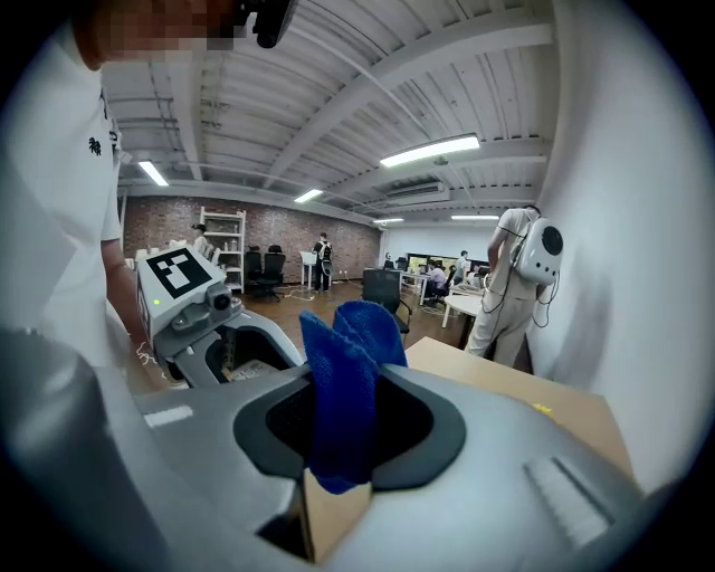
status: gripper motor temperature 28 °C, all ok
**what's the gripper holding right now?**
it's holding a piece of fuzzy blue fabric.

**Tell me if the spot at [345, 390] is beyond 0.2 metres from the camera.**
nope

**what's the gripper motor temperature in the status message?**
28 °c

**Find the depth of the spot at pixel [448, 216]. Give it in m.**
4.39 metres

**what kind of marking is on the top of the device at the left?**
it has a black and white square marker, like a fiducial tag.

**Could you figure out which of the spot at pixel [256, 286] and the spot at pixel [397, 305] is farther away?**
the spot at pixel [256, 286]

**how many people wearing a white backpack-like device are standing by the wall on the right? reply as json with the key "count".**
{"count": 1}

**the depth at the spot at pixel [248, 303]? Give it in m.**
3.01 metres

